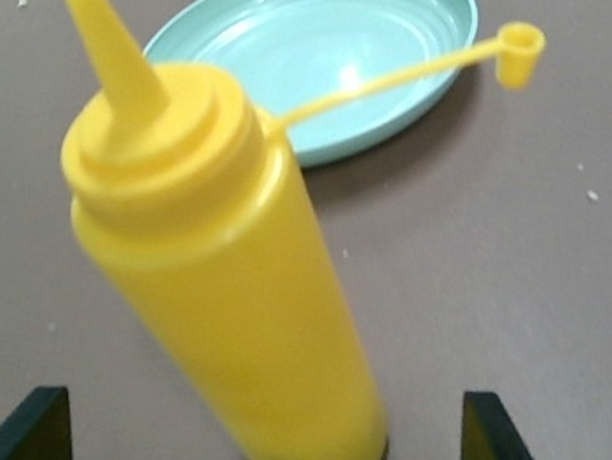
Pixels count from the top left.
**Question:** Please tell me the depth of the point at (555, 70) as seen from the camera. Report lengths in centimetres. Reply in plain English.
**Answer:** From the viewpoint of this photo, the point at (555, 70) is 34.5 centimeters away.

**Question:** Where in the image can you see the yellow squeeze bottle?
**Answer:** (217, 263)

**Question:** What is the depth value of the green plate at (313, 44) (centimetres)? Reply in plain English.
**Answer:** The green plate at (313, 44) sits 40.2 centimeters from the camera.

